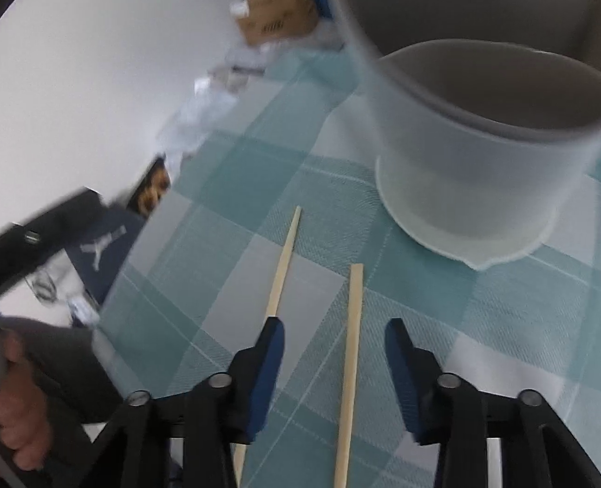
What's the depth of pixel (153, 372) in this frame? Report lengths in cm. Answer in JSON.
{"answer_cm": 17.3}
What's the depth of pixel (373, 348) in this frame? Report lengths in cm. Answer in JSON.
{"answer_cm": 13.7}
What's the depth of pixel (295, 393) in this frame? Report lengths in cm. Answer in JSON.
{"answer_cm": 14.0}
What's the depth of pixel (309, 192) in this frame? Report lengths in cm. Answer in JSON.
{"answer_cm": 18.8}
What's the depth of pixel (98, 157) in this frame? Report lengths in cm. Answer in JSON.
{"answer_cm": 72.2}
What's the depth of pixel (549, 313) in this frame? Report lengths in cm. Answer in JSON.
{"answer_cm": 10.7}
